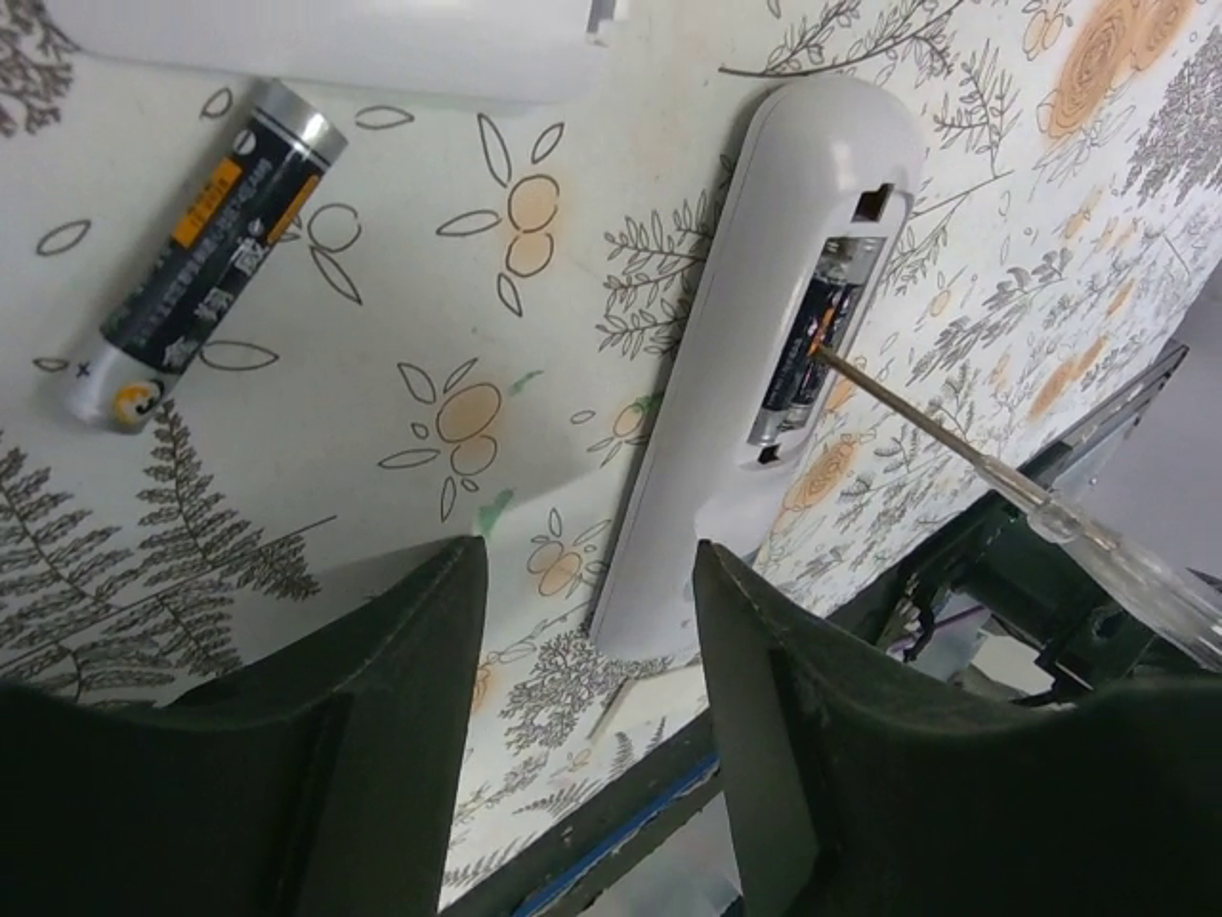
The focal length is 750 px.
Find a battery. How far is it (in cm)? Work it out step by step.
Position in the image: (287, 144)
Edges: (87, 421), (310, 106)
Span in the image = sqrt((310 - 87)**2 + (421 - 106)**2) = 386 px
Physical span ~ 4.2 cm
Depth = focal length * physical span / span in the image = 750 * 4.2 / 386 = 8.2 cm
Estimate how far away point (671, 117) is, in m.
0.122
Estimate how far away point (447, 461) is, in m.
0.133
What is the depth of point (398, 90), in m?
0.091
